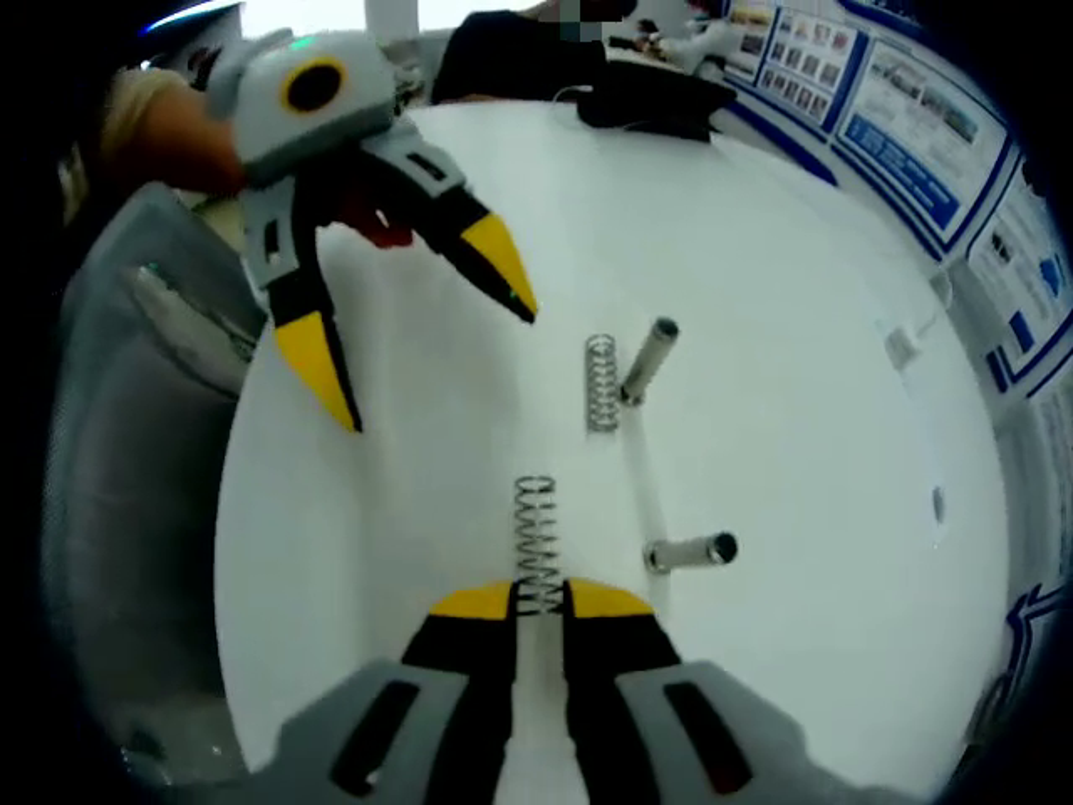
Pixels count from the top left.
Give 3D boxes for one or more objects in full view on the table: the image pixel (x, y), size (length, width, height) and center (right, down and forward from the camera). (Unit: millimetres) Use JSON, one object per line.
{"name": "silver metal cylinder", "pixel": [663, 334], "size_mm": [11, 11, 58], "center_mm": [51, -15, 160]}
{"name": "silver metal cylinder", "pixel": [659, 557], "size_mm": [15, 12, 58], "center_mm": [59, 60, 122]}

